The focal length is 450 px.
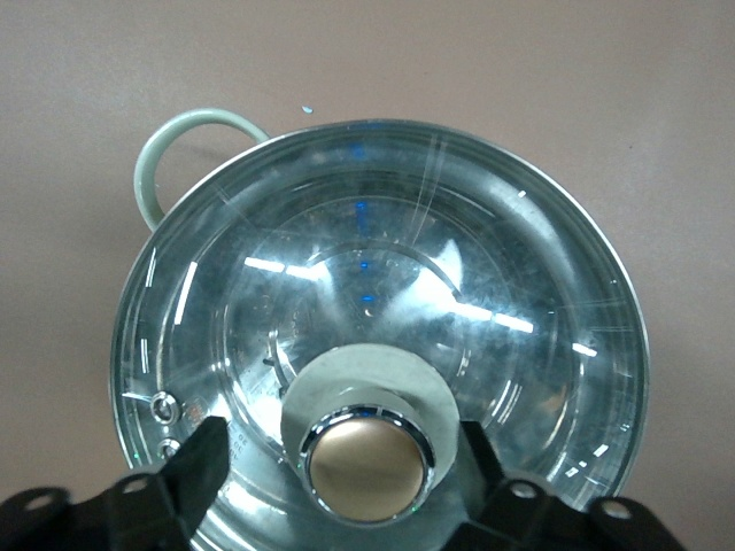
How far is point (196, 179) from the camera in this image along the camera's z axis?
0.322 metres

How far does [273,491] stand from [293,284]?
0.329 feet

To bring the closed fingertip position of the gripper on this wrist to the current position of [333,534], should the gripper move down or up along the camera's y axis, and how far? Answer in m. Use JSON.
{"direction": "down", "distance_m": 0.058}

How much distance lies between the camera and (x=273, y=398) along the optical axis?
221 mm

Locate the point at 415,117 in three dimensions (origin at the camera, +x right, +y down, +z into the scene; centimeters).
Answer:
(3.1, -11.6, 31.5)

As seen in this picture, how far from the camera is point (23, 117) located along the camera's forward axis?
31.6 cm

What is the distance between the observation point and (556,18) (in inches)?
12.12

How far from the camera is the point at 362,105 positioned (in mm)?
315

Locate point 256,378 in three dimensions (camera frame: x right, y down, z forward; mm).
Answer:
(-57, 48, 220)

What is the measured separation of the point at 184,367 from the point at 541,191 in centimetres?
17.7

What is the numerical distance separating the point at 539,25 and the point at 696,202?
172 millimetres

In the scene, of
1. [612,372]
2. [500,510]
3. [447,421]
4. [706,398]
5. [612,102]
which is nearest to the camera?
[500,510]

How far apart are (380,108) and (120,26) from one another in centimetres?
19.0

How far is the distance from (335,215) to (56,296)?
254 mm

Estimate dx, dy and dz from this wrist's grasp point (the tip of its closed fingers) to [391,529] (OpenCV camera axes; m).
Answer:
(0.019, 0.052, 0.038)

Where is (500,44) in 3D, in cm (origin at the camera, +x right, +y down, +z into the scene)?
(9.0, -16.6, 31.0)

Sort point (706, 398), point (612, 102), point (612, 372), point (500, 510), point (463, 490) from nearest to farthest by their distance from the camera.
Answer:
point (500, 510) → point (463, 490) → point (612, 372) → point (612, 102) → point (706, 398)

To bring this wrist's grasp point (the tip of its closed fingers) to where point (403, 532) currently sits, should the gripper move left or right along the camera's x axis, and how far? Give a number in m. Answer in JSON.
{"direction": "right", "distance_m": 0.025}

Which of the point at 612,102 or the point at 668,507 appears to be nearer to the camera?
the point at 612,102

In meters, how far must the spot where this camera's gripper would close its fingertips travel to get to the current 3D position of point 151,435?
0.098

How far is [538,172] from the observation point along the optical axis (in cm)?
17.9

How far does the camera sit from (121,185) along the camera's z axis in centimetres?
32.2

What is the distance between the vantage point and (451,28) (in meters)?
0.308

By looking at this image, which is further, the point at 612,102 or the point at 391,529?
the point at 612,102

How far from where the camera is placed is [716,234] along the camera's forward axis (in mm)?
327

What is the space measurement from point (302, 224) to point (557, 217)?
0.114 metres

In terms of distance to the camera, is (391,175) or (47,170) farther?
(47,170)
